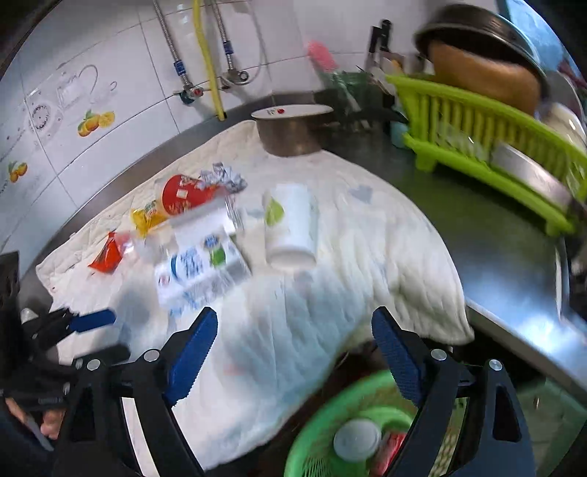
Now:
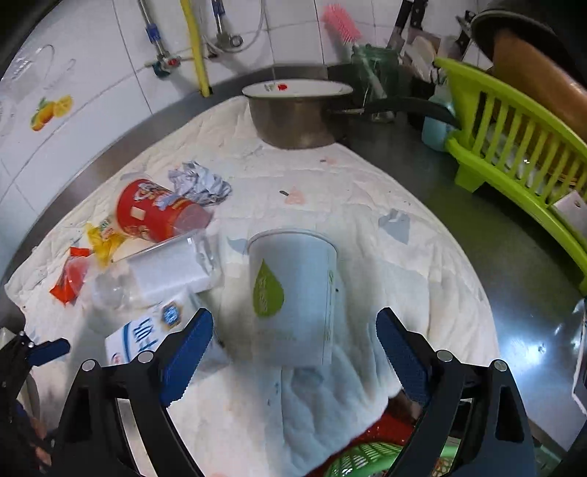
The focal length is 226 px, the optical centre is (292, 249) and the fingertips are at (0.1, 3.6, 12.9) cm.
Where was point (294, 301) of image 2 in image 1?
[290, 214]
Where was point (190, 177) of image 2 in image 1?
[219, 172]
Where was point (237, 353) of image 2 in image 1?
[255, 271]
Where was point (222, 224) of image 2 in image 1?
[242, 203]
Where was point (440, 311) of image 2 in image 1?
[394, 237]
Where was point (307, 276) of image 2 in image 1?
[297, 203]
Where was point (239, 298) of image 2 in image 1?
[256, 242]
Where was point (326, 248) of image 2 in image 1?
[308, 192]
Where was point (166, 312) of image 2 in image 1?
[207, 241]
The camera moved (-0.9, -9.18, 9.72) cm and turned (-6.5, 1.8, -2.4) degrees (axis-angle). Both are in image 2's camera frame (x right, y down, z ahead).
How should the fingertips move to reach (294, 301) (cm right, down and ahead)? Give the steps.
In image 1: (290, 214)
Lens distortion: small
With the camera's turn undone = (290, 214) rotated by (6.5, -1.8, 2.4) degrees = (285, 187)
Shift in y = 187 - 301 = -114 px
Pixels from centre = 187 - 249 = -62 px
Depth = (focal length × move down - pixels from centre × move ahead) / shift = (226 × (-9.18) - (-62) × 9.72) / (-114) = (-2074.68 - (-602.64)) / (-114) = -1472.04 / (-114) = 12.9 cm
Right of the camera = (x - centre x) × depth / focal length = (294 - 292) × 12.9 / 226 = 0.1 cm
Down from the camera = (y - centre y) × depth / focal length = (301 - 249) × 12.9 / 226 = 3.0 cm
From the fingertips = (right, down, depth) - fingertips = (0.1, 3.0, 12.9) - (0.1, 3.6, 12.9) = (0.0, -0.6, 0.0) cm
Would closing now pinch that exact spot? yes
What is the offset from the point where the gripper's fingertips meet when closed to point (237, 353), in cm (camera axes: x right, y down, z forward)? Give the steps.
In image 1: (255, 271)
Lens distortion: too large to triangulate
Depth ≈ 16.8 cm
Right of the camera ≈ -4.5 cm
Down from the camera ≈ 8.6 cm
From the fingertips = (right, down, depth) - fingertips = (-4.5, 8.6, 16.8) - (0.1, 3.6, 12.9) = (-4.6, 5.0, 3.9) cm
Would closing now pinch that exact spot? no
